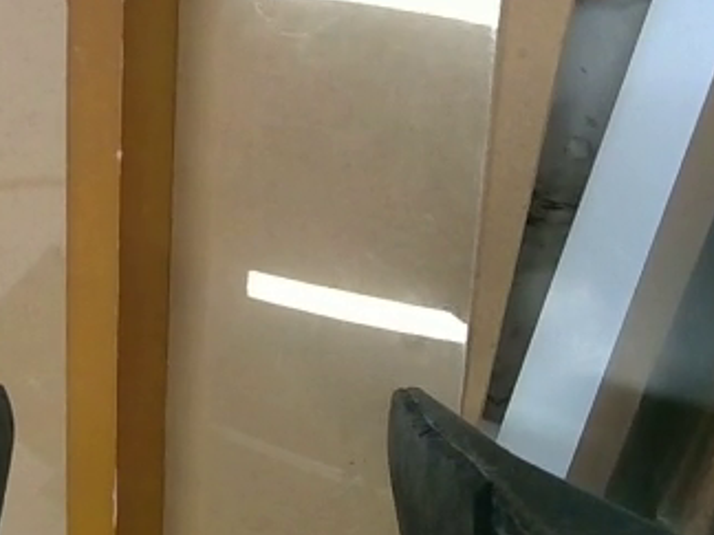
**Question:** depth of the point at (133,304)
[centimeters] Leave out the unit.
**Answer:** 22.2

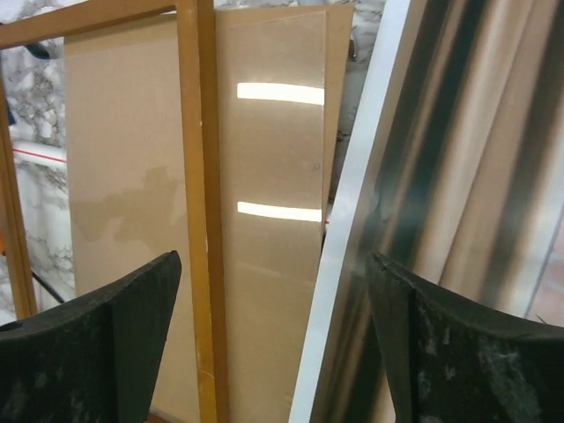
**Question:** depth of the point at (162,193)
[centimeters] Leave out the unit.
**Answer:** 31.6

